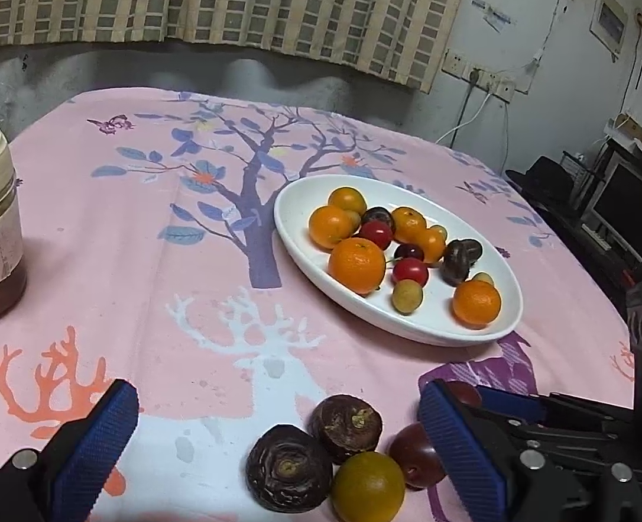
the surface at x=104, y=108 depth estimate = 18.3 inches
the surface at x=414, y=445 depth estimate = 6.8 inches
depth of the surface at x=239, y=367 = 8.3 inches
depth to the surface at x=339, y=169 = 19.4 inches
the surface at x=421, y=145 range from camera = 29.1 inches
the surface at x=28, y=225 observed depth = 9.4 inches
